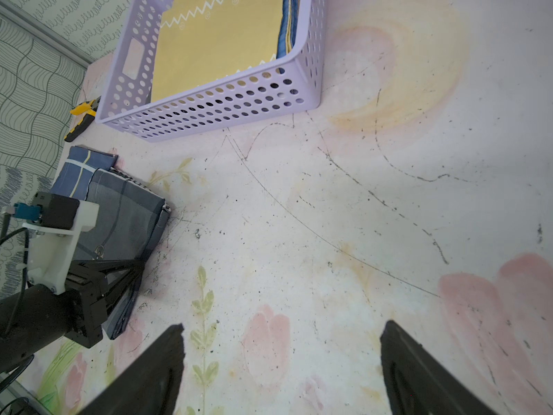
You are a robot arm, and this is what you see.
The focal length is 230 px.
does the woven grey cloth near (134,212) fall within 80 cm of gripper tips
Answer yes or no.
Yes
how much do we shift the wrist sideways to center the fingers on the basket near (279,88)
Report lengths in cm.
Left: 0.2 cm
How far does the arm still need to advance before the fingertips are even with the basket near (279,88) (cm)?
About 19.8 cm
